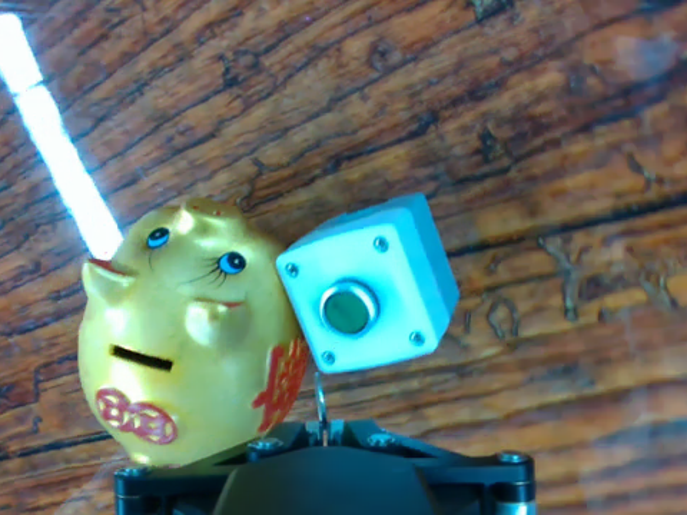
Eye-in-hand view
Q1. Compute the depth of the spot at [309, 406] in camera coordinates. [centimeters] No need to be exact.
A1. about 46 centimeters

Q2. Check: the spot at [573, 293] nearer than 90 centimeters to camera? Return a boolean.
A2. true

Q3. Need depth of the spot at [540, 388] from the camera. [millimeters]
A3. about 398 millimeters

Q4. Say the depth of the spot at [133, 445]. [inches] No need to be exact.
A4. about 14 inches

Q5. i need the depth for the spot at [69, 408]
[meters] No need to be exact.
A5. about 0.54 meters

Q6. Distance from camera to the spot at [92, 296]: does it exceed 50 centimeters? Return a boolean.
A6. false

